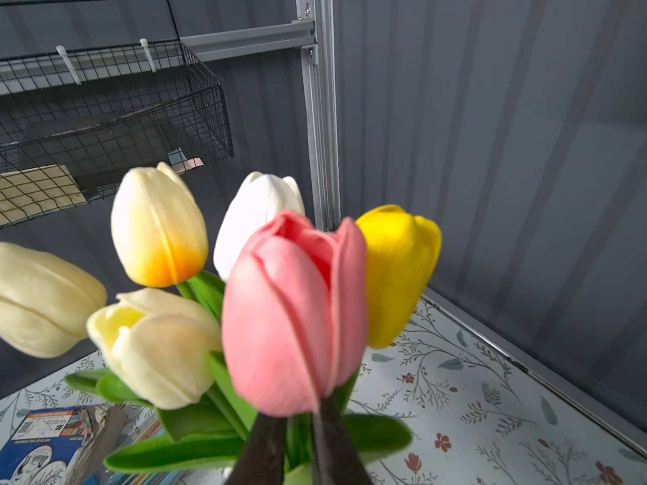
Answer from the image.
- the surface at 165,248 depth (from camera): 3.8 in
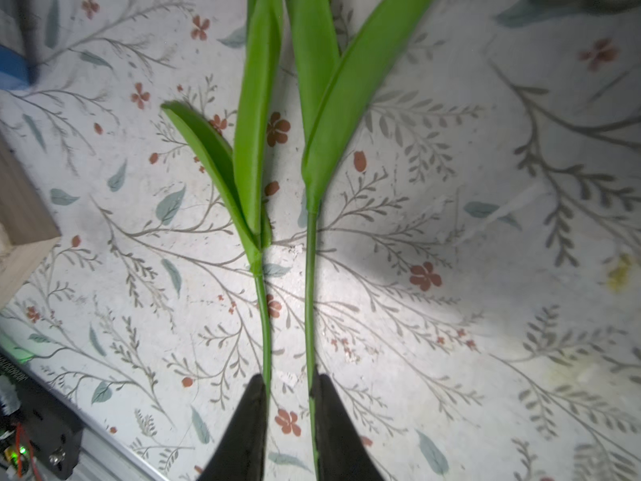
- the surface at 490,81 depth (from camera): 4.7 in
